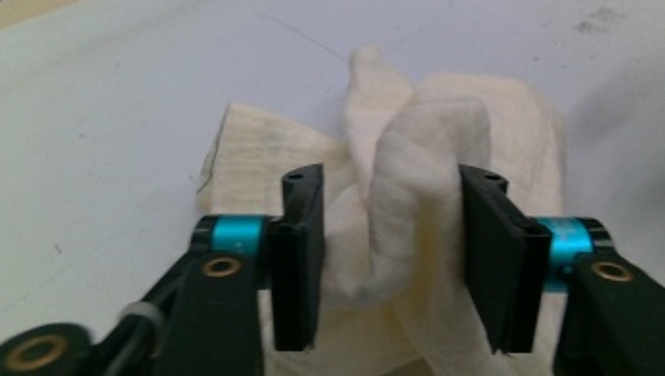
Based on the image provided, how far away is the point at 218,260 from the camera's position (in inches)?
2.85

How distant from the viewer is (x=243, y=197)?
0.603ft

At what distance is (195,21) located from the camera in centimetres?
30.4

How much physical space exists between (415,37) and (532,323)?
26.3 cm

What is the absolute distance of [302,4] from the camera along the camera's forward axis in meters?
0.321

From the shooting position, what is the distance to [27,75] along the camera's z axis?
0.264m

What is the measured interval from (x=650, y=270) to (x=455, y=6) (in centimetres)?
23.6

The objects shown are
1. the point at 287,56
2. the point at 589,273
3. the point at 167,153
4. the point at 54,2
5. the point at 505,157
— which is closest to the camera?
the point at 589,273

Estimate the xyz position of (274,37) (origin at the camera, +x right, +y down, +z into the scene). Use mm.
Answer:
(-41, -107, 294)

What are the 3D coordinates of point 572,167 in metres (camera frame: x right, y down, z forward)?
(0.134, -0.012, 0.224)

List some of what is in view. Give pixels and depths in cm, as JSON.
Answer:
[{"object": "cloth", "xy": [423, 142], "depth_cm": 9.6}]

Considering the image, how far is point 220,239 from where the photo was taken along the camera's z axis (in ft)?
0.264

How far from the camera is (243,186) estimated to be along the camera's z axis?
18.6 cm

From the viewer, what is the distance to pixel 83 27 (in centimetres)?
29.6

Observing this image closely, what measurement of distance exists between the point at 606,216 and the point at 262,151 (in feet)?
0.575

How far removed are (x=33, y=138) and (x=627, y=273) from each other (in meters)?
0.273

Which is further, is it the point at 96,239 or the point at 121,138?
the point at 121,138

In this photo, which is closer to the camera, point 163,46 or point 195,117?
point 195,117
